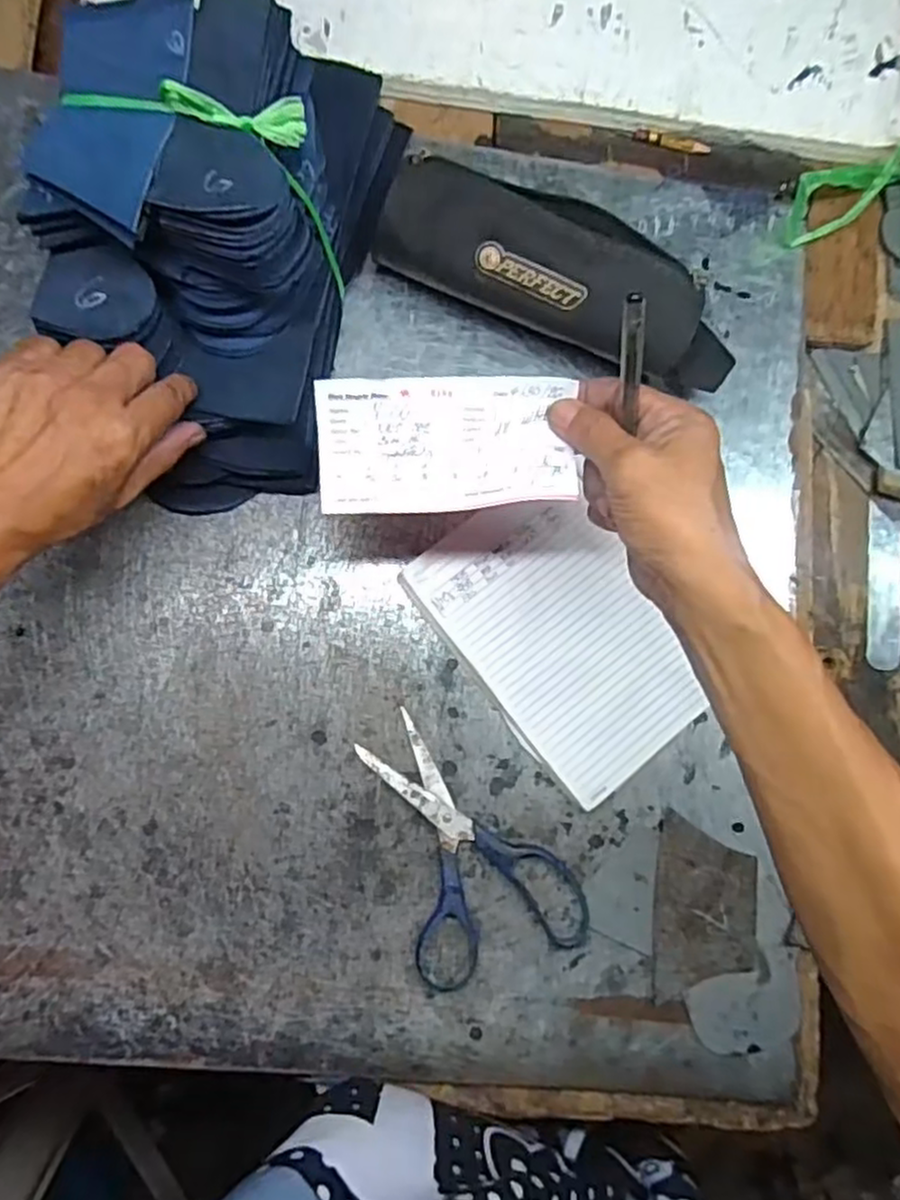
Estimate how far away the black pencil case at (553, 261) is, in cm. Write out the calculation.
Edges: (382, 209), (733, 359)
Actual size across the view ≈ 25.3 cm
Size in the image = √((733 - 382)² + (359 - 209)²) = 382 px
Focal length ≈ 720 px
Distance from the camera = focal length × actual size / size in the image = 720 × 25.3 / 382 = 47.7 cm
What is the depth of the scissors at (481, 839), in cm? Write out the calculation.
Edges: (358, 745), (445, 993)
Actual size across the view ≈ 16.8 cm
Size in the image = √((445 - 358)² + (993 - 745)²) = 263 px
Distance from the camera = focal length × actual size / size in the image = 720 × 16.8 / 263 = 46.0 cm
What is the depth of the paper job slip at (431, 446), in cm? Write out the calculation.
Edges: (318, 462), (576, 457)
Actual size across the view ≈ 13.8 cm
Size in the image = √((576 - 318)² + (462 - 457)²) = 258 px
Distance from the camera = focal length × actual size / size in the image = 720 × 13.8 / 258 = 38.5 cm
